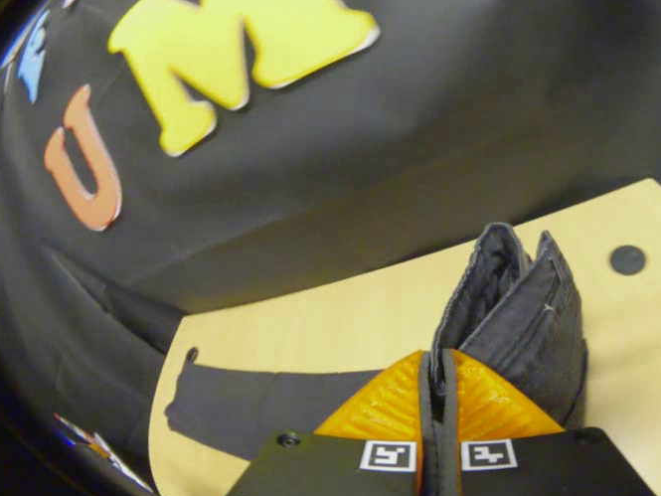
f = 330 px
I'd like the distance from the camera to pixel (603, 359).
[A] 22 cm
[B] 45 cm
Answer:
[A] 22 cm
I'd like the distance from the camera to pixel (466, 160).
[A] 62 cm
[B] 109 cm
[C] 20 cm
[D] 36 cm
Answer:
[D] 36 cm
I'd like the distance from the camera to pixel (284, 352).
[A] 110 cm
[B] 229 cm
[C] 53 cm
[D] 25 cm
Answer:
[C] 53 cm
I'd like the distance from the camera to pixel (368, 139).
[A] 20 cm
[B] 35 cm
Answer:
[B] 35 cm
